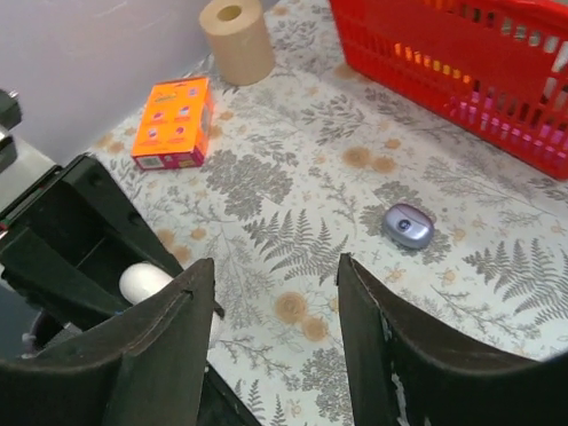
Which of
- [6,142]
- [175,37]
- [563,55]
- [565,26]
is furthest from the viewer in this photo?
[175,37]

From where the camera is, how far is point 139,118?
0.783 metres

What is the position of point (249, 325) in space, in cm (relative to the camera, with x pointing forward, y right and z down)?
(54.8, -4.3, 13.7)

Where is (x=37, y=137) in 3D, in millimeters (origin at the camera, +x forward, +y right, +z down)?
(749, -416, -127)

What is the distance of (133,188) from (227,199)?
0.531ft

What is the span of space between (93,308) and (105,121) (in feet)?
2.143

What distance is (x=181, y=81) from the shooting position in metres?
0.742

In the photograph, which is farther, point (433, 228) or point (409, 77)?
point (409, 77)

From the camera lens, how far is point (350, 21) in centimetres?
64.1

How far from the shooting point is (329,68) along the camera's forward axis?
753 millimetres

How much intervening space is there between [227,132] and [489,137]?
0.387 meters

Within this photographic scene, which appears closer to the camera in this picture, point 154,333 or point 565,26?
point 154,333

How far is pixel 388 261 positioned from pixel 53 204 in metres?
0.404

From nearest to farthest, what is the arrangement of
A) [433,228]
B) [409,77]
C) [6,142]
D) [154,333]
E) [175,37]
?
[154,333]
[6,142]
[433,228]
[409,77]
[175,37]

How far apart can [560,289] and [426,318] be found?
495mm

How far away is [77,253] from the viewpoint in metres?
0.272

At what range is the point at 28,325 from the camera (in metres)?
0.610

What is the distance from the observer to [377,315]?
0.312ft

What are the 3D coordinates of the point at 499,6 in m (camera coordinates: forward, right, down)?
(0.421, 0.204, -0.195)

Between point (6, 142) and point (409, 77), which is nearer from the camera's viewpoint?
point (6, 142)

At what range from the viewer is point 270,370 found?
20.28 inches

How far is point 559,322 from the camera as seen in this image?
0.481m

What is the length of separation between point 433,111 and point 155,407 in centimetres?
65.2
